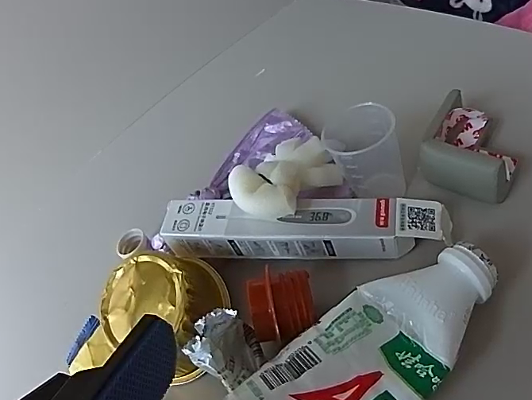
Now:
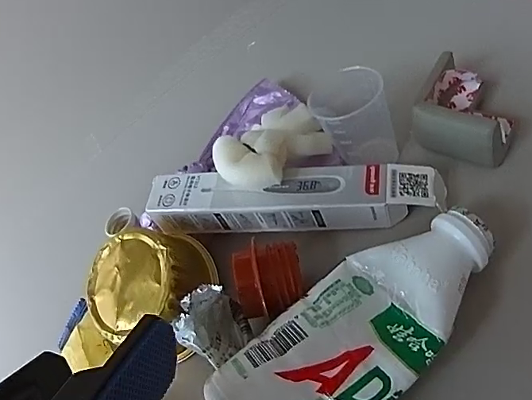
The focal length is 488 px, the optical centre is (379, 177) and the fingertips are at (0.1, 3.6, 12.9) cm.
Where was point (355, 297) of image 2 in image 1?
[365, 325]
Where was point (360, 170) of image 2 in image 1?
[371, 203]
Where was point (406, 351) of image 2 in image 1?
[414, 377]
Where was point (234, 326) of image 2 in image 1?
[246, 348]
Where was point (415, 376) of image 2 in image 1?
out of view
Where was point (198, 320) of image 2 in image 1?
[214, 344]
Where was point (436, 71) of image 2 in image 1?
[444, 109]
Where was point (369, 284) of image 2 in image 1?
[379, 313]
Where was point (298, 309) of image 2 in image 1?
[311, 335]
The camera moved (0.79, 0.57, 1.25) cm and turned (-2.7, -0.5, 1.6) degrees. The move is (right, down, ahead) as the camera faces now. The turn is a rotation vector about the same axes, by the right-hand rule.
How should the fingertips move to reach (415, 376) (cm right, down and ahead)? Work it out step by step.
In image 1: out of view, so can't triangulate
Estimated depth ~ 17.9 cm
Right of the camera ~ 1.4 cm
Down from the camera ~ 7.8 cm
Offset = (right, down, depth) - fingertips = (1.4, 7.8, 17.9) - (0.1, 3.6, 12.9) = (1.3, 4.2, 5.0) cm
Between the fingers? no
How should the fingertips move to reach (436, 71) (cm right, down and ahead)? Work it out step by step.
In image 1: (444, 109)
Lens distortion: too large to triangulate
Estimated depth ~ 28.7 cm
Right of the camera ~ 3.4 cm
Down from the camera ~ -6.4 cm
Offset = (right, down, depth) - fingertips = (3.4, -6.4, 28.7) - (0.1, 3.6, 12.9) = (3.3, -10.0, 15.8) cm
Between the fingers? no
